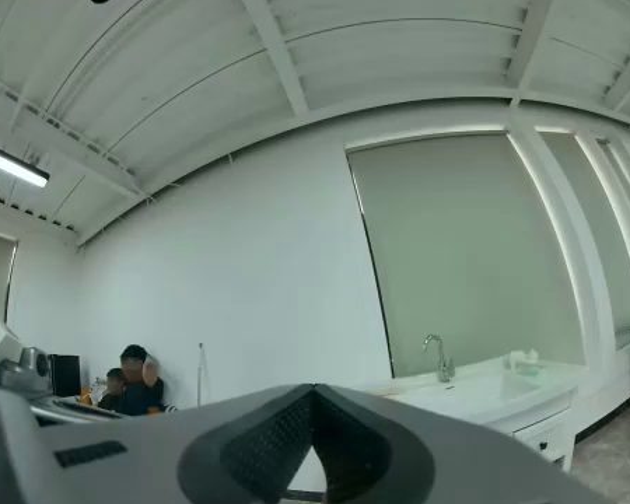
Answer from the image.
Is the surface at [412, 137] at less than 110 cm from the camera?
Nope
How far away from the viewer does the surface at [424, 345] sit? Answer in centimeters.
86.3 cm
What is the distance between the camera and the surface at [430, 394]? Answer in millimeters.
785 mm
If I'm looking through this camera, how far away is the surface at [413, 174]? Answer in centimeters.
148.2 cm
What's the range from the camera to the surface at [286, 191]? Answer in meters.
1.512 m
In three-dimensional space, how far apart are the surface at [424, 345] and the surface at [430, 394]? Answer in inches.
9.7 in
